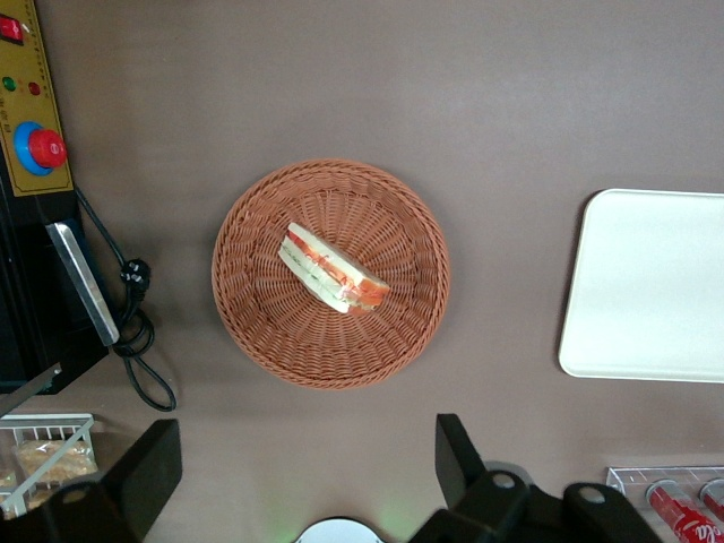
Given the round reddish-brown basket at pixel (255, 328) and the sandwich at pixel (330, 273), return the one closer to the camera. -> the sandwich
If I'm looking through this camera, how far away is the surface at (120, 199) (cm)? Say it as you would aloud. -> fifty-seven centimetres
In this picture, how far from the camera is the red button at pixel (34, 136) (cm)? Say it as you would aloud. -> forty-six centimetres
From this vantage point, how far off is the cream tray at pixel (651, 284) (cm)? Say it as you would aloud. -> fifty-nine centimetres
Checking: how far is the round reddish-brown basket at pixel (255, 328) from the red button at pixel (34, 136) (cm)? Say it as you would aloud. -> thirty-two centimetres
